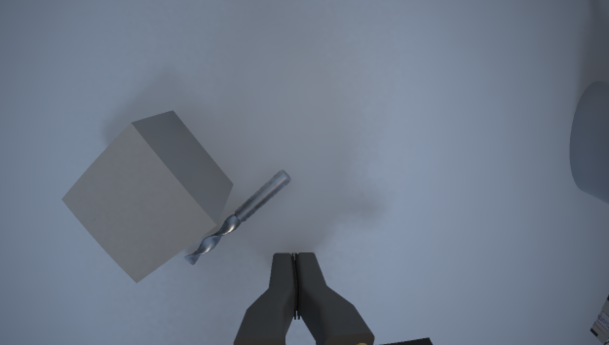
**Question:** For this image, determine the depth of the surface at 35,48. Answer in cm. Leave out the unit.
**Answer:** 10.9

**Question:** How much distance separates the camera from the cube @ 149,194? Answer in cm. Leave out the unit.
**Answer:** 9.3

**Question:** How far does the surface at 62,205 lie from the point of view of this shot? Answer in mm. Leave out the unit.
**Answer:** 134

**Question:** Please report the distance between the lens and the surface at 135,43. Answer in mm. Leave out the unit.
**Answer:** 118

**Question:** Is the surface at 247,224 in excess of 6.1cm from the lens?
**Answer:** Yes.

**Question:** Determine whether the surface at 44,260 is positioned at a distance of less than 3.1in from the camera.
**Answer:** No.

